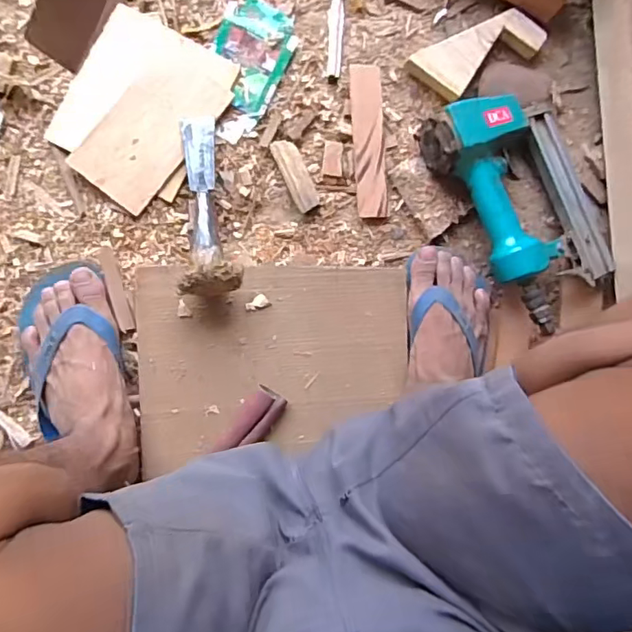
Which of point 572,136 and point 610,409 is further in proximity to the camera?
point 572,136

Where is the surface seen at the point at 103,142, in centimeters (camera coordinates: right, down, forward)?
(-22.2, -18.1, 55.9)

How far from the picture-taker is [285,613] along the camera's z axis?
1.138ft

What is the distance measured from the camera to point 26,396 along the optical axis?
56.6 centimetres

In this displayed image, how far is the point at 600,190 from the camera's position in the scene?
2.096ft

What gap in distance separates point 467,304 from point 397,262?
0.09 metres

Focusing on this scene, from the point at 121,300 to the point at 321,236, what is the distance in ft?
0.74

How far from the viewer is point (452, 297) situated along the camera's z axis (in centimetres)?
56.6

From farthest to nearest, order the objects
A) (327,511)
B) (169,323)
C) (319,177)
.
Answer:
(319,177) → (169,323) → (327,511)

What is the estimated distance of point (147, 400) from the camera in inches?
21.19

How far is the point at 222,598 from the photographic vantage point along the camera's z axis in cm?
31.6

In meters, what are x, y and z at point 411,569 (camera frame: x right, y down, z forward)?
(0.064, 0.171, 0.360)

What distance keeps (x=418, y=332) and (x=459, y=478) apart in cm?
24.6

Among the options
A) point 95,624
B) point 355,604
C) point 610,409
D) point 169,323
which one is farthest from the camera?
point 169,323

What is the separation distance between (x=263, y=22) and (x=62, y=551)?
556 mm

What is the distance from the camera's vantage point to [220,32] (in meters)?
0.58

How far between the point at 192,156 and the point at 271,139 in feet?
0.30

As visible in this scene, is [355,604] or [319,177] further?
[319,177]

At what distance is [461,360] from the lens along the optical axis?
549mm

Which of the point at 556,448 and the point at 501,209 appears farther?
the point at 501,209

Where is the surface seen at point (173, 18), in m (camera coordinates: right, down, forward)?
(-0.153, -0.320, 0.576)

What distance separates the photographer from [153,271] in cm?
53.3

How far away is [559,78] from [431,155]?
0.21 meters
